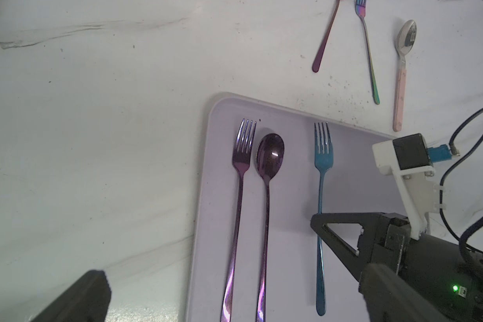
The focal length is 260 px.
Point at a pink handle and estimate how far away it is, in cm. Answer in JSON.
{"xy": [402, 71], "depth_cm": 48.6}
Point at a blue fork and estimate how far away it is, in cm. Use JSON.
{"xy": [324, 146], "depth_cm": 37.8}
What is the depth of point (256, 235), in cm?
31.7
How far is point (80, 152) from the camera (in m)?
0.263
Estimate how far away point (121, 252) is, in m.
0.260
